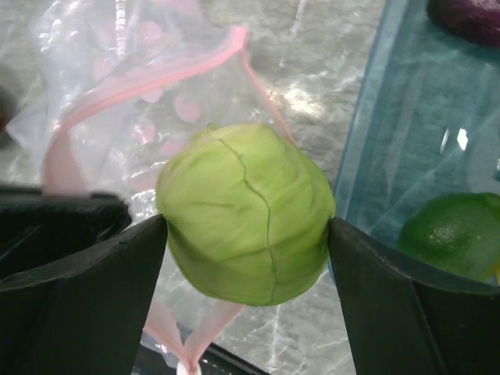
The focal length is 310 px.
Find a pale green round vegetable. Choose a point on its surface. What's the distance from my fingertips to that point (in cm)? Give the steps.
Where the fingertips would meet: pixel (244, 224), depth: about 14.9 cm
Pale green round vegetable: pixel (244, 212), depth: about 12.6 cm
Forward = object depth - fingertip depth = 12.6 - 14.9 = -2.3 cm
Right of the fingertips: about 0.1 cm
Down from the fingertips: about -0.8 cm
Total distance = sqrt(forward^2 + right^2 + down^2) = sqrt((-2.3)^2 + 0.1^2 + (-0.8)^2) = 2.4 cm
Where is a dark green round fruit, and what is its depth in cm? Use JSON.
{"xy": [449, 230], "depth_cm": 21.8}
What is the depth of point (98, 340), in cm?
8.8
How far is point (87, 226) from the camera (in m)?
0.130
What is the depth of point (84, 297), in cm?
8.1
